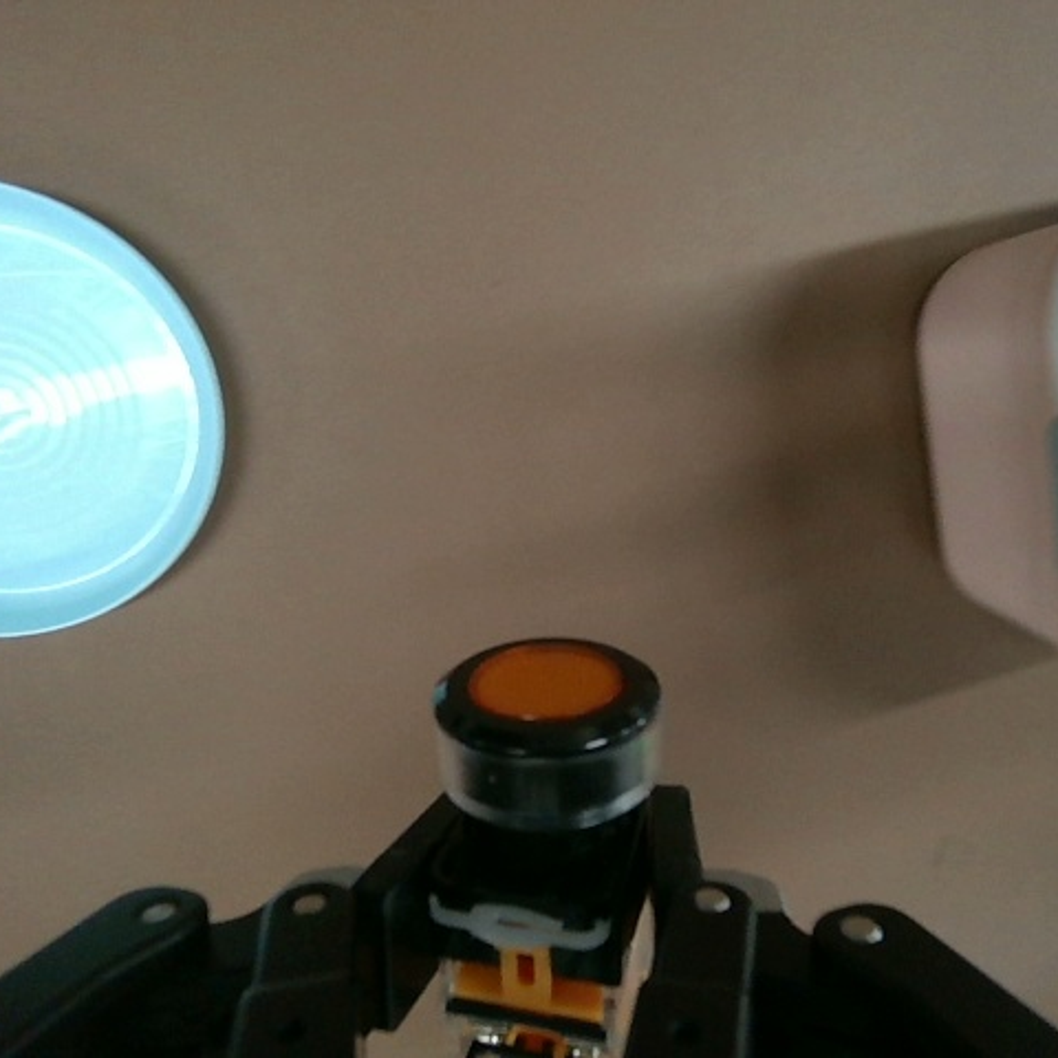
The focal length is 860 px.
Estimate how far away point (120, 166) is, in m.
0.352
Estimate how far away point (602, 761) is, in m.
0.116
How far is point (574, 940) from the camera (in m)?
0.116
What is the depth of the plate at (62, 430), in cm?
35.5
